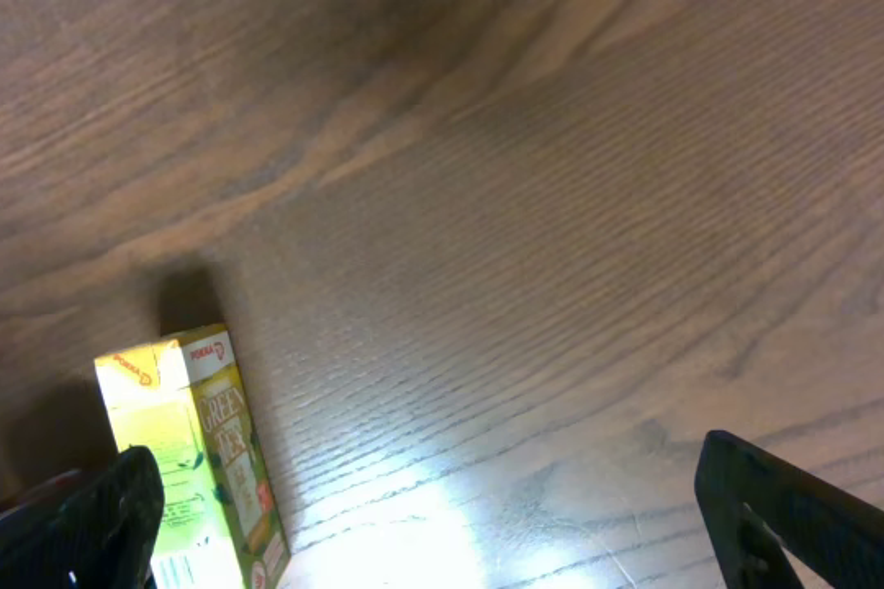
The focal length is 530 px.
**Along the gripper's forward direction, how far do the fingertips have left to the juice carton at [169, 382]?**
around 4.5 inches

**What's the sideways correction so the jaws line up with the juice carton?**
left: 4.1 inches

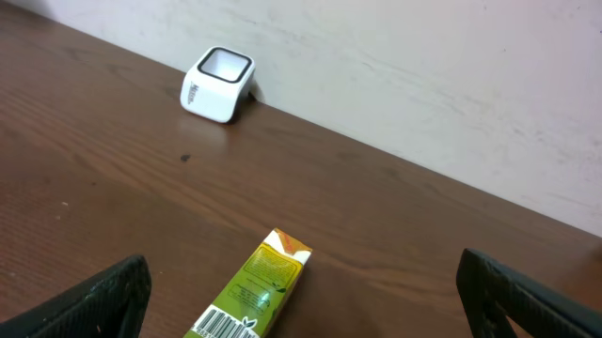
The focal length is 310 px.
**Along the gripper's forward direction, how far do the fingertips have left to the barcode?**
around 2.1 inches

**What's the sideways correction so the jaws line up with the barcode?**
left: 2.0 inches

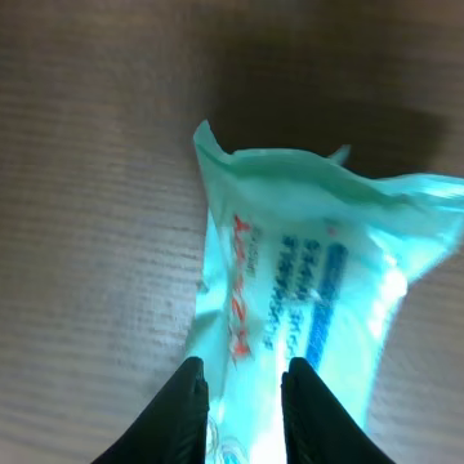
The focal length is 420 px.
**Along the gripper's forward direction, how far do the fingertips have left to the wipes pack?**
around 1.0 inches

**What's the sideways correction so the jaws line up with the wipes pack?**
right: 0.9 inches

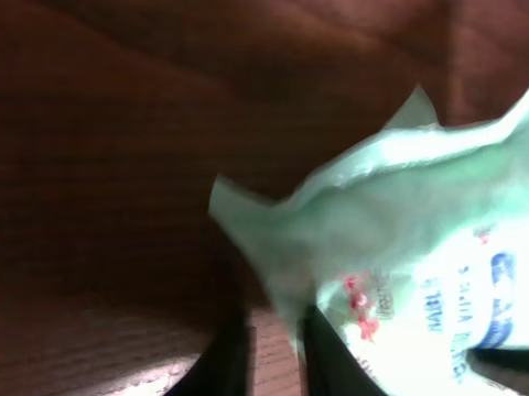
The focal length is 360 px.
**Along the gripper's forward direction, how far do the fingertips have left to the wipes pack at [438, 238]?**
around 0.5 inches

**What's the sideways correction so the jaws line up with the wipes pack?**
right: 1.8 inches

